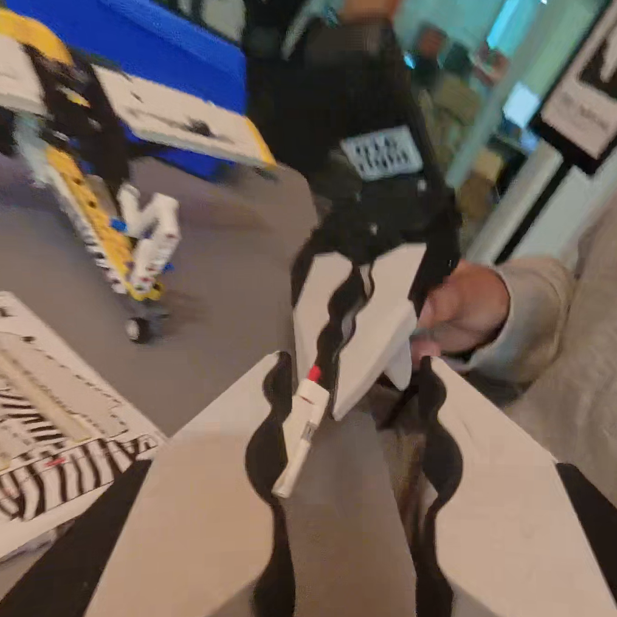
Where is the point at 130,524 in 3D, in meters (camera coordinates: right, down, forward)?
(-0.029, 0.036, 0.078)

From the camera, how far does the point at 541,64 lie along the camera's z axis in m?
4.055

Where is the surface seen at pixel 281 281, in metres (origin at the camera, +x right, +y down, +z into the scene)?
(-0.021, -0.018, 0.451)

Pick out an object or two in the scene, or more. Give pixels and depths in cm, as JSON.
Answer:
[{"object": "built Lego plane", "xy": [65, 128], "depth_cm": 31.4}]

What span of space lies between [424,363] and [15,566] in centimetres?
16.2

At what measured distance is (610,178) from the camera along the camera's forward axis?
113.42 inches

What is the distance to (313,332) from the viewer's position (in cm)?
23.7

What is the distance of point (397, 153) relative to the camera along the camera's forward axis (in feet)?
0.953

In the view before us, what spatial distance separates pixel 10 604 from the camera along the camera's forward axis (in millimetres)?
66

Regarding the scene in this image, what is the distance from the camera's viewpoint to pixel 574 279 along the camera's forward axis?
1.161 feet

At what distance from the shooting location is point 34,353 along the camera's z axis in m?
0.266

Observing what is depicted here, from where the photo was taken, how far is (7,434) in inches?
8.49
